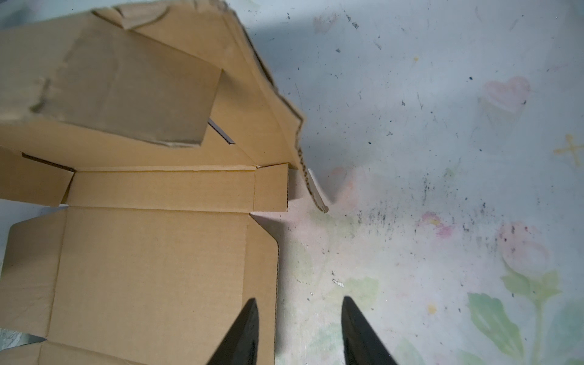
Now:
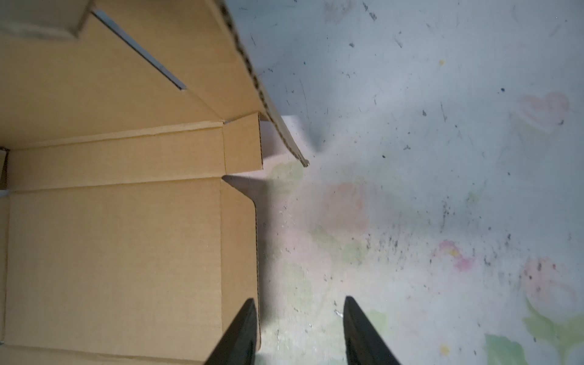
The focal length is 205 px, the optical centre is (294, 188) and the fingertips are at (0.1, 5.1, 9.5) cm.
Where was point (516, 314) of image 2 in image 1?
[495, 273]
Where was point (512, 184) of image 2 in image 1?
[484, 159]
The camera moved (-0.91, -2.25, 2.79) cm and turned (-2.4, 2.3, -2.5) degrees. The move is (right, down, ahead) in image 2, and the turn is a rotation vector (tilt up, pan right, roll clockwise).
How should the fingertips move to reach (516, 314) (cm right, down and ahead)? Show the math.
Match in image 1: (495, 273)
Lens distortion: small
Corrected for the turn = (495, 273) rotated by (2.4, -2.3, 2.5) degrees = (473, 268)
Shift in y = 268 - 314 = -46 px
Pixels from centre = 268 - 188 = 80 px
Depth = (focal length * move down - pixels from centre * move ahead) / shift = (205 * (-2.25) - 80 * 2.79) / (-46) = (-461.25 - 223.2) / (-46) = -684.45 / (-46) = 14.9 cm
Right of the camera ~ 16.2 cm
Down from the camera ~ 8.5 cm
From the fingertips = (right, down, depth) - fingertips = (16.2, 8.5, 14.9) - (0.1, 5.1, 9.5) = (16.1, 3.4, 5.4) cm
Is that point where the fingertips would close? no
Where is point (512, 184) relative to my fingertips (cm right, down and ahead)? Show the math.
Match in image 1: (484, 159)
Lens distortion: small
Corrected for the turn = (484, 159) rotated by (2.4, -2.3, 2.5) degrees = (471, 159)
Shift in x = 471 - 512 = -41 px
Pixels from centre = 471 - 294 = 177 px
Depth = (focal length * move right - pixels from centre * move ahead) / shift = (205 * (-0.91) - 177 * 2.79) / (-41) = (-186.55 - 493.83) / (-41) = -680.38 / (-41) = 16.6 cm
Right of the camera = (x - centre x) * depth / focal length = (512 - 294) * 16.6 / 205 = 17.7 cm
Down from the camera = (y - centre y) * depth / focal length = (184 - 188) * 16.6 / 205 = -0.3 cm
From the fingertips = (right, down, depth) - fingertips = (17.7, -0.3, 16.6) - (0.1, 5.1, 9.5) = (17.6, -5.4, 7.1) cm
Is that point where the fingertips would close? no
